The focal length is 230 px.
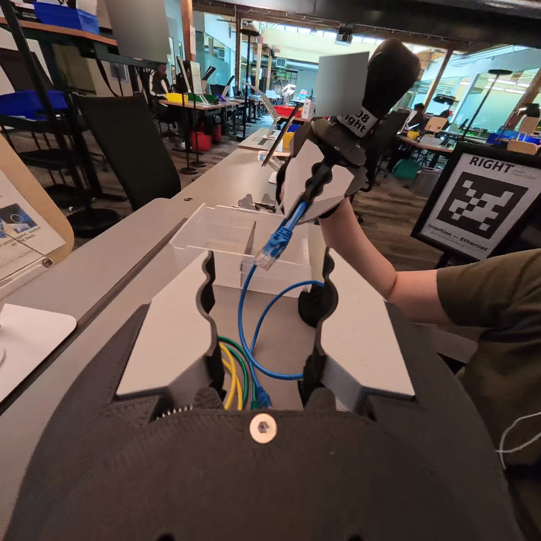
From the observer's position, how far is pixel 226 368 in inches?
14.22

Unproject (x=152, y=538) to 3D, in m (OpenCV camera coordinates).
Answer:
(-0.019, 0.044, 0.037)

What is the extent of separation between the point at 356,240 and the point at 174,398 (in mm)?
357

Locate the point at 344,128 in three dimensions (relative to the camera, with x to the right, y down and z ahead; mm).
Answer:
(87, -167, 266)

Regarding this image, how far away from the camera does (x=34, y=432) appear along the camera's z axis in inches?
10.62

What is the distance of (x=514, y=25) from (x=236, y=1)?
5307 millimetres

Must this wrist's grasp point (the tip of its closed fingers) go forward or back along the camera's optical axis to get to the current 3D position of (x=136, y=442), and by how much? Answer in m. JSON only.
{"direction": "back", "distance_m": 0.104}

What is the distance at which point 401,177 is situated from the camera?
4.634 meters

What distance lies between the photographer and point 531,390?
0.302 m

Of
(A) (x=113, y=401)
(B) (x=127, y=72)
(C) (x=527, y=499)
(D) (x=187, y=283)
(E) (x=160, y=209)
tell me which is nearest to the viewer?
(A) (x=113, y=401)

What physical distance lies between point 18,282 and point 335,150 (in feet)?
1.296

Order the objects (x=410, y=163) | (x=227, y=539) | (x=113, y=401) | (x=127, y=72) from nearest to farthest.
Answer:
(x=227, y=539) → (x=113, y=401) → (x=127, y=72) → (x=410, y=163)

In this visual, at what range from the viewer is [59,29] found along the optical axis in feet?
4.845

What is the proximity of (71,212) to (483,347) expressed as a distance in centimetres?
273.6

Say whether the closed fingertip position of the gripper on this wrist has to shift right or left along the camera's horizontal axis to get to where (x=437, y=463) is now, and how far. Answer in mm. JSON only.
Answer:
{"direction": "right", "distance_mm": 36}

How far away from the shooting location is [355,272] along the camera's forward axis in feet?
0.356

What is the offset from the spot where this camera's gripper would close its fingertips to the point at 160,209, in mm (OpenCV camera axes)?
(-369, -190, 609)

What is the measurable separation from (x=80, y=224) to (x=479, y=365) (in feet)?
7.606

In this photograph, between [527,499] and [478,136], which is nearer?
[527,499]

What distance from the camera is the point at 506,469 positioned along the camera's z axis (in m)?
0.304

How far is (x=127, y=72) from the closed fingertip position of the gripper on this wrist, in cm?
504.3

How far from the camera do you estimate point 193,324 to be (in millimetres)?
81

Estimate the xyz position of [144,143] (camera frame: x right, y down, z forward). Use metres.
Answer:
(-0.547, -0.549, 0.984)

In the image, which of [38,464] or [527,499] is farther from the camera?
[527,499]

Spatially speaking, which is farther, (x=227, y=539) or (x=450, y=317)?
(x=450, y=317)

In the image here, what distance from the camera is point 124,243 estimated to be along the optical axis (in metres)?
0.590

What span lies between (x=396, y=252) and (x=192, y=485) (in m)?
2.489
